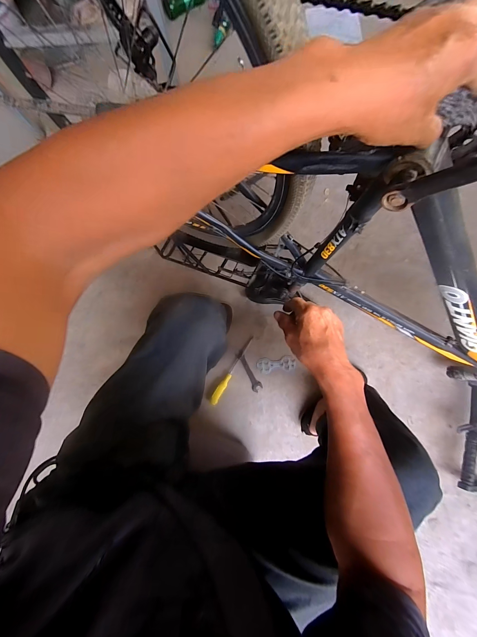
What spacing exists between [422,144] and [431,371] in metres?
0.838

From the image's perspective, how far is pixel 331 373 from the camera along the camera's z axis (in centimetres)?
31.5

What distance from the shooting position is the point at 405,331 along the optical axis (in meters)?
0.641

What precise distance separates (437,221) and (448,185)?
0.377ft

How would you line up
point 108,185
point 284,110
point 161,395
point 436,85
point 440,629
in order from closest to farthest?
point 108,185 → point 284,110 → point 436,85 → point 161,395 → point 440,629

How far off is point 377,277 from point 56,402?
3.952 ft

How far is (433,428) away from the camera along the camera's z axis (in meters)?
0.795

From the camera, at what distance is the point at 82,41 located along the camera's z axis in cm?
100.5

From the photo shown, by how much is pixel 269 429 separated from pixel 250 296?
0.435 m

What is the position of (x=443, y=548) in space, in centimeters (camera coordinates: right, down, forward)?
(57.9, 64.8, 72.9)

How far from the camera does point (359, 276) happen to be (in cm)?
87.0

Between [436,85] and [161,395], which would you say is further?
[161,395]

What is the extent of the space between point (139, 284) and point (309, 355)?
0.766 metres

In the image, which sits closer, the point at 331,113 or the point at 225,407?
the point at 331,113

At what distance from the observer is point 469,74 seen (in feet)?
0.590

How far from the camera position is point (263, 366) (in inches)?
33.55

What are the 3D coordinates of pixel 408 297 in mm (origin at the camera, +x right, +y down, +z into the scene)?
(589, -73, 894)

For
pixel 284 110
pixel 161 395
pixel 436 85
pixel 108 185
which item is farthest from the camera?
pixel 161 395

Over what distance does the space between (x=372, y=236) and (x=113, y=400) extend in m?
0.960

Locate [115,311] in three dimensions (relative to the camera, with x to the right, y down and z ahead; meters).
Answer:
(-0.441, -0.024, 0.925)

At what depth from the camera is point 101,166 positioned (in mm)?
124

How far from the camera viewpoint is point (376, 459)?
0.291 metres

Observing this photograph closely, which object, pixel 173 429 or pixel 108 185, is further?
pixel 173 429
